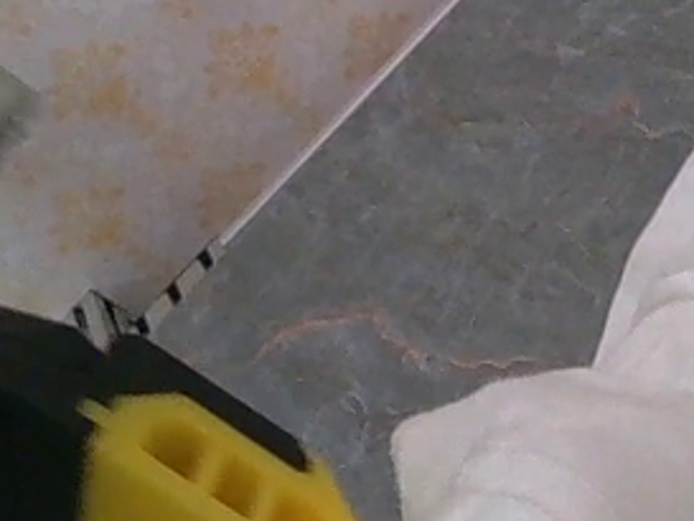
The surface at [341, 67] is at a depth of 67.5cm.
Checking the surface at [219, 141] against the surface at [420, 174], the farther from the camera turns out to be the surface at [219, 141].
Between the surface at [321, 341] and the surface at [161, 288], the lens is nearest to the surface at [321, 341].
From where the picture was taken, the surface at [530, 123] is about 48.1cm away.
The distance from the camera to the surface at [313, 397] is 47.9cm.
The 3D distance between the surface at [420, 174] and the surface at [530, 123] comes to 6.7cm.
